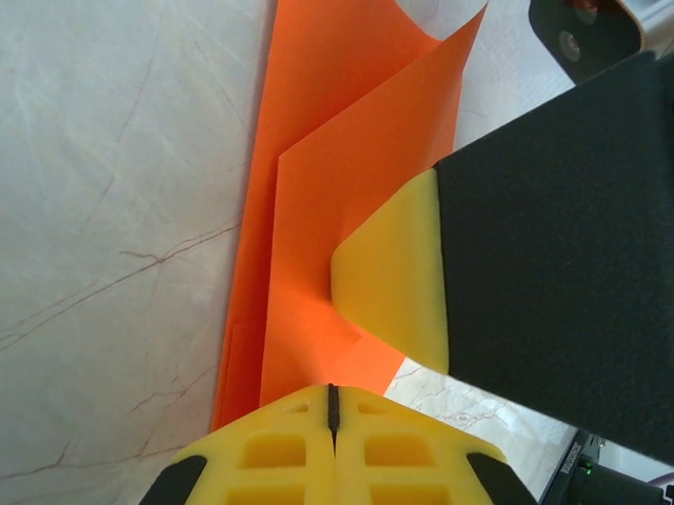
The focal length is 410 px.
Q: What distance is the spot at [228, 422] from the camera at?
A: Somewhere near 0.097 m.
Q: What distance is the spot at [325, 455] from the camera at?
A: Somewhere near 0.064 m.
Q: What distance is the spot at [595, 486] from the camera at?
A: Somewhere near 0.344 m.
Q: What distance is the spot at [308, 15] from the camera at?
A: Somewhere near 0.103 m.
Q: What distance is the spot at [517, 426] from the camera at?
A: Somewhere near 0.261 m.
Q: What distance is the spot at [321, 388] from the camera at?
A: Somewhere near 0.087 m.
